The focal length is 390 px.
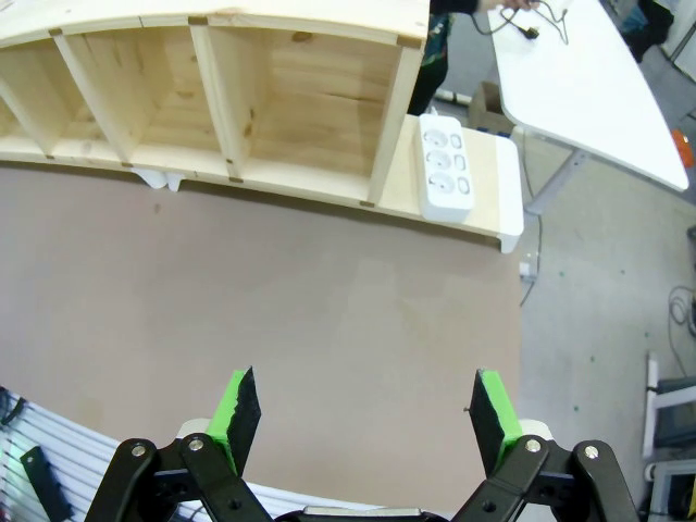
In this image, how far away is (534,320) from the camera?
5.006ft

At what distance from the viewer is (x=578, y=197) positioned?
1814mm

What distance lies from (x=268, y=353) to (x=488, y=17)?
1.063m

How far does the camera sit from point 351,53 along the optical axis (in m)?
0.509

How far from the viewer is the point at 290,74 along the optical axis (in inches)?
21.88

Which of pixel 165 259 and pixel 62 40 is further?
pixel 165 259

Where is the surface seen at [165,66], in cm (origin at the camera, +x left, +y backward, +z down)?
(30.4, -54.6, -33.8)

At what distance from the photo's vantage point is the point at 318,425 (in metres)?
0.482

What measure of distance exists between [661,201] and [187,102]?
265.4 cm

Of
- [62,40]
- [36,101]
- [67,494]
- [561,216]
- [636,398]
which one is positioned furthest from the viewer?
[561,216]

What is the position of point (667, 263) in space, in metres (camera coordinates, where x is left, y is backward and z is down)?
(-1.834, -1.745, -0.037)

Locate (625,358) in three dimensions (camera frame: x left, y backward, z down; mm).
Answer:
(-1300, -1499, 414)

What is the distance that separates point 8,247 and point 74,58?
411 millimetres

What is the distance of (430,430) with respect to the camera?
49.0 cm

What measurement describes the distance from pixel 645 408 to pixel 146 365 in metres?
1.989

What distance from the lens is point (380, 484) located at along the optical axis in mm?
458

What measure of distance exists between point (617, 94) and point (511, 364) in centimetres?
89.8

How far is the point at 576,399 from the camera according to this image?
1.406 metres

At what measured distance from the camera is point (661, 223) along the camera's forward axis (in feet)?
6.108

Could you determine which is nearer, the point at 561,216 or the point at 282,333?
the point at 282,333

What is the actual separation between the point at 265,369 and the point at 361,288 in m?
0.174

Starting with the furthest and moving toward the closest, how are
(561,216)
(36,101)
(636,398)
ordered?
(561,216), (636,398), (36,101)

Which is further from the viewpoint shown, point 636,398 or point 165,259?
point 636,398
